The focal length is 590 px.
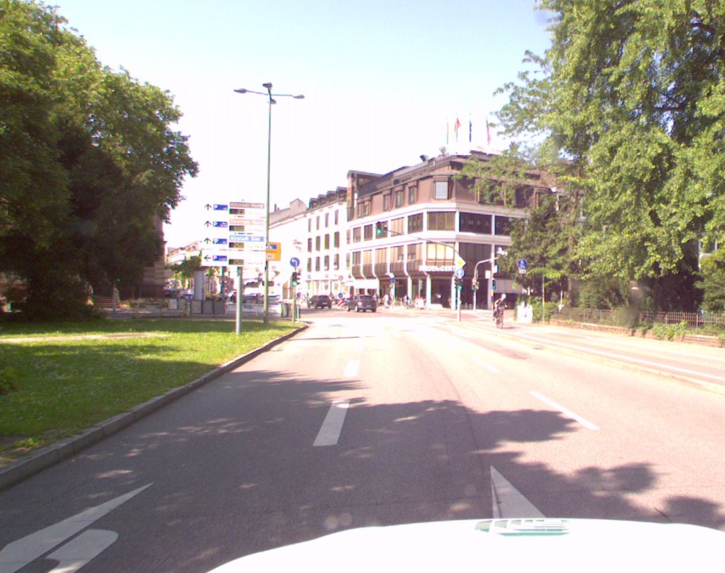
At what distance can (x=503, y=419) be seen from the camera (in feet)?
24.0

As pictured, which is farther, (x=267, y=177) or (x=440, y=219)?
(x=440, y=219)

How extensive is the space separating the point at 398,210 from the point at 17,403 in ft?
207

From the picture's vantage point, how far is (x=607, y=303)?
84.7 ft

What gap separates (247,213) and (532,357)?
12219mm

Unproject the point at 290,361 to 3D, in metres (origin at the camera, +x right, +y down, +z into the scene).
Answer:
(-1.58, 1.86, 15.80)

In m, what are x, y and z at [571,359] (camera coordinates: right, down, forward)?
(5.62, 1.93, 14.99)

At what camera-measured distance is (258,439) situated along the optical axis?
7.08 meters

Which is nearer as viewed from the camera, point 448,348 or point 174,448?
point 174,448

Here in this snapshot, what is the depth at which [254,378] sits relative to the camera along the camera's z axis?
12.8m

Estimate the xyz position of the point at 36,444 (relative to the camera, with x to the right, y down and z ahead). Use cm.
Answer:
(-303, 153, 679)

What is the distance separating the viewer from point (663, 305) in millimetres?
19955

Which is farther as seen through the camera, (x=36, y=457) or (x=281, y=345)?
(x=281, y=345)

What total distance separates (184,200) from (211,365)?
133ft

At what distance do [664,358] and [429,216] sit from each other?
2056 inches

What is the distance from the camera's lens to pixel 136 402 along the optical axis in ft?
30.9

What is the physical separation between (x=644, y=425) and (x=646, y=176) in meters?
13.7

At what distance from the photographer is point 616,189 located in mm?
20929

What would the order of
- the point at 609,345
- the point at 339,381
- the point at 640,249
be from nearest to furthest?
the point at 339,381 → the point at 609,345 → the point at 640,249

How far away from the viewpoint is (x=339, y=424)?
25.1 ft

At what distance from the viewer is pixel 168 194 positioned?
1929 inches

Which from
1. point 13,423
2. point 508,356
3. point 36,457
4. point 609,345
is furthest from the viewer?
point 609,345

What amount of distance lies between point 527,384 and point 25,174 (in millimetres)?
17972
